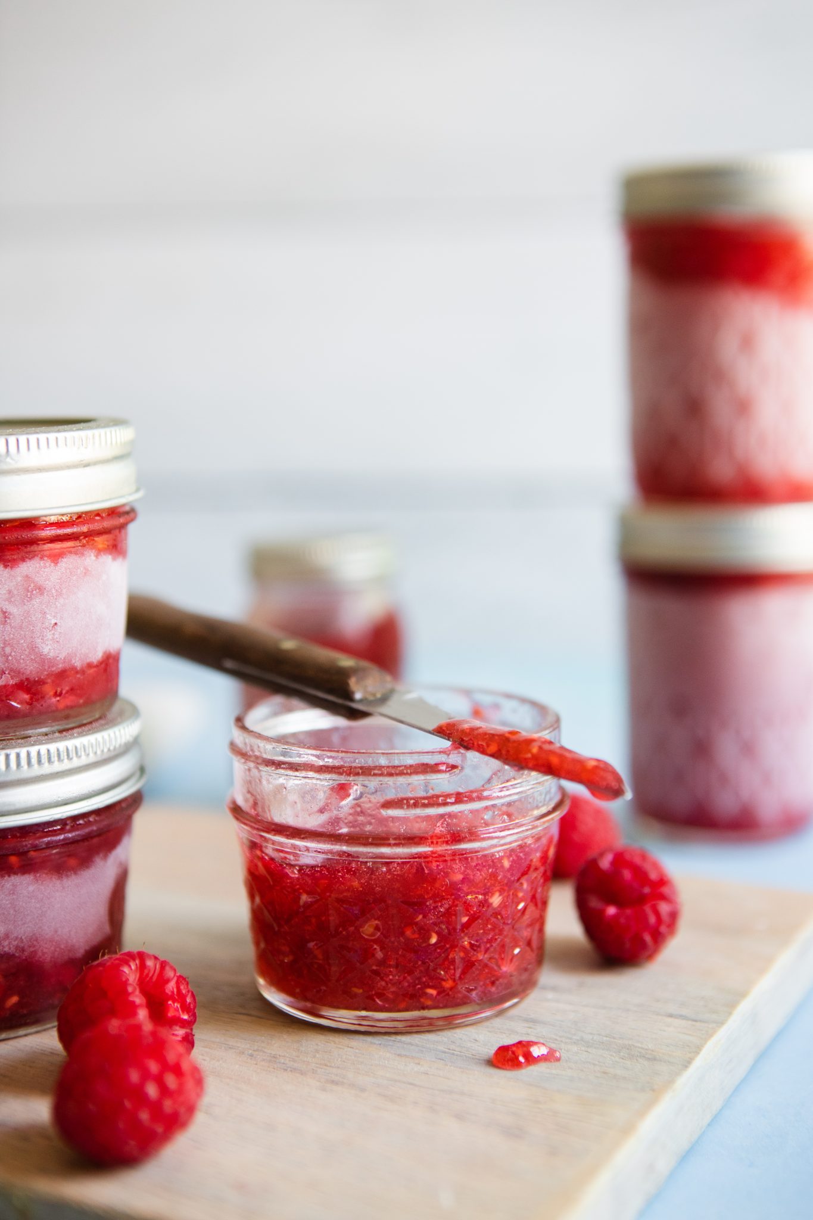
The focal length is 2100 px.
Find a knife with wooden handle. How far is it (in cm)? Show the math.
Pixel: (346, 688)
Endpoints: (130, 612), (628, 791)
Apparent span = sqrt((628 - 130)^2 + (791 - 612)^2) = 529 px
Actual span ≈ 12.6 cm
Depth = focal length * actual span / apparent span = 2100 * 12.6 / 529 = 50.0 cm
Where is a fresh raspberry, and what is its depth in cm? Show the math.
Pixel: (125, 1091)
Endpoints: (69, 1144), (178, 1042)
Apparent span = sqrt((178 - 69)^2 + (1144 - 1042)^2) = 149 px
Actual span ≈ 3.0 cm
Depth = focal length * actual span / apparent span = 2100 * 3.0 / 149 = 42.3 cm
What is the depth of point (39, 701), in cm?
46.9
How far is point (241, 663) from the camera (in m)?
0.517
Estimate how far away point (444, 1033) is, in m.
0.477
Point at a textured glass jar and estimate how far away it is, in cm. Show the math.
Pixel: (392, 864)
Endpoints: (251, 710), (517, 998)
Apparent span = sqrt((517 - 251)^2 + (998 - 710)^2) = 392 px
Actual span ≈ 8.9 cm
Depth = focal length * actual span / apparent span = 2100 * 8.9 / 392 = 47.7 cm
